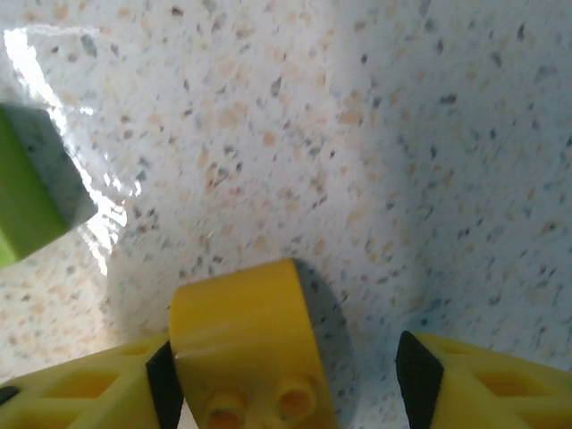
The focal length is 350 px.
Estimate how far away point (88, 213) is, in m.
0.08
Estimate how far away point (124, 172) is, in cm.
8.1
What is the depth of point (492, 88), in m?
0.08
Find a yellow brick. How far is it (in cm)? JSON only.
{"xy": [246, 349], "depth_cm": 7.6}
